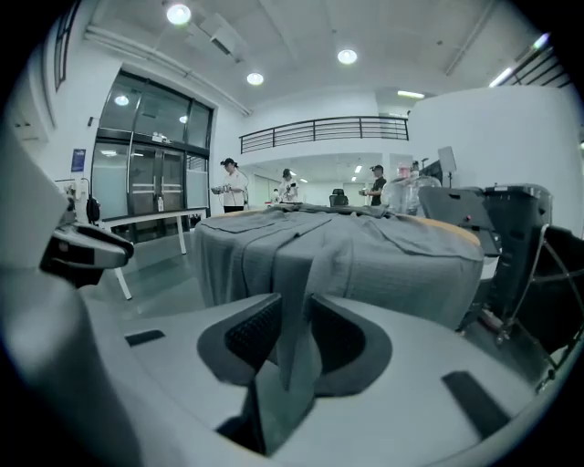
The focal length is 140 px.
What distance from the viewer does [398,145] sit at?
3.121m

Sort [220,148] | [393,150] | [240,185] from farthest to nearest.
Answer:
[220,148] → [393,150] → [240,185]

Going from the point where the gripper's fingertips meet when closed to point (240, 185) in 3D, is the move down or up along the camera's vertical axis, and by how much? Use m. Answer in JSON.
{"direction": "up", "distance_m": 0.785}

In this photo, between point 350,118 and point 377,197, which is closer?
point 377,197

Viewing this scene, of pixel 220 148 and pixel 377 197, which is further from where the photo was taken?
pixel 220 148

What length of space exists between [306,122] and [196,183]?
14.054 feet

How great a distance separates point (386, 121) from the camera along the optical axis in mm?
3214

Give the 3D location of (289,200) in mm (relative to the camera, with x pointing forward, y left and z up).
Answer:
(3446, 115, 715)

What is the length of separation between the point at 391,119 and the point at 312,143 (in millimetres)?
2758

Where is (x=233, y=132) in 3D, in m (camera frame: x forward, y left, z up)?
(4.579, 2.434, 3.815)

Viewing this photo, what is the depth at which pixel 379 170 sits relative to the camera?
2.418 meters

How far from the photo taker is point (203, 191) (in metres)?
4.307

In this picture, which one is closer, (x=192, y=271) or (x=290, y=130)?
(x=192, y=271)

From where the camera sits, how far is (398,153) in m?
3.174

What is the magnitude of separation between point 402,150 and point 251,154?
17.146 ft

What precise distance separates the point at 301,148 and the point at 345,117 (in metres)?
1.789

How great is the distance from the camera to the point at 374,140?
336.5 centimetres

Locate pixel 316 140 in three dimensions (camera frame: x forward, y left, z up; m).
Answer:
(4.073, -0.724, 2.923)

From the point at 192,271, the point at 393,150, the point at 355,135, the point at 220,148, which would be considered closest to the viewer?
the point at 192,271

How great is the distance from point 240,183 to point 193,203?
9.903 ft

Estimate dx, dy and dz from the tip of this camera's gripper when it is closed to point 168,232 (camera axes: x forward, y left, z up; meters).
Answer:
(3.033, 3.603, -0.057)

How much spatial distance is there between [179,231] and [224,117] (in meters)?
4.777

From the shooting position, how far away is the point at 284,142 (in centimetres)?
448.5

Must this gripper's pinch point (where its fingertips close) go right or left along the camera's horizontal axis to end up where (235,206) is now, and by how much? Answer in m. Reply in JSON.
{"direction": "left", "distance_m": 0.993}

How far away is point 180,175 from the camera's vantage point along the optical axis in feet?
10.887

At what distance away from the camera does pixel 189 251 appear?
2156mm

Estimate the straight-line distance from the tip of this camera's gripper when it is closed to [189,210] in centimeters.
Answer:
184.0
